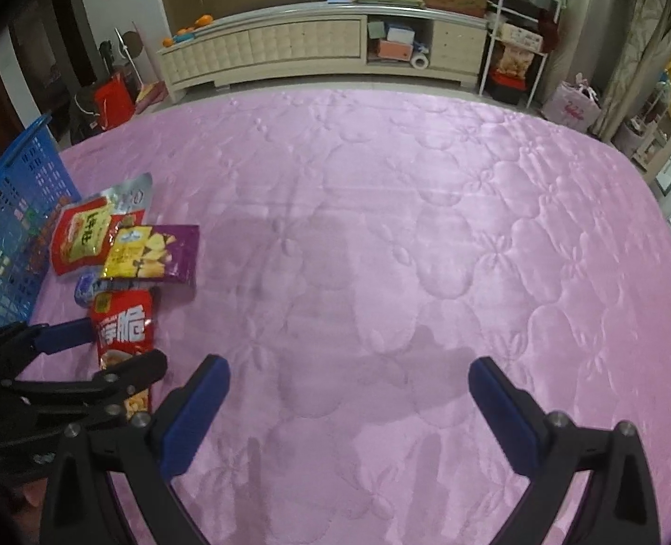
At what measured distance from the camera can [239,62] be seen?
1137mm

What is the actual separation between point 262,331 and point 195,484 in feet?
0.340

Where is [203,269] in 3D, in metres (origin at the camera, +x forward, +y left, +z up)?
(0.184, 0.091, 0.002)

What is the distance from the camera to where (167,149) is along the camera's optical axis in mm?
271

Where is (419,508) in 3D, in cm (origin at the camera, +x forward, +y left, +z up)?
(10.4, -4.1, -12.0)

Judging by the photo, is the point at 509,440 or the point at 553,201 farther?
the point at 553,201

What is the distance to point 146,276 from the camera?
6.20 inches

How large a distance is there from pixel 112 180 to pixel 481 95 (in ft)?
5.098

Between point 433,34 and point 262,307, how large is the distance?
1463mm

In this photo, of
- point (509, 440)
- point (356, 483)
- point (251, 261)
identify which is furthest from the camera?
point (251, 261)

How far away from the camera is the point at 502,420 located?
2.89 inches

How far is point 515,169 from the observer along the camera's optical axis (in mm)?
220

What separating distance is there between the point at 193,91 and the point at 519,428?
6.394 ft

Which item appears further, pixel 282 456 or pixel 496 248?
pixel 496 248

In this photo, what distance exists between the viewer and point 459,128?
0.830 feet

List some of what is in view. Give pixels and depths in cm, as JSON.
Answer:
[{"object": "konjac packet", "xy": [123, 326], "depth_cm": 14.9}]

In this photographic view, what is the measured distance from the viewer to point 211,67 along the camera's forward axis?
1.147m

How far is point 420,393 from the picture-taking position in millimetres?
137
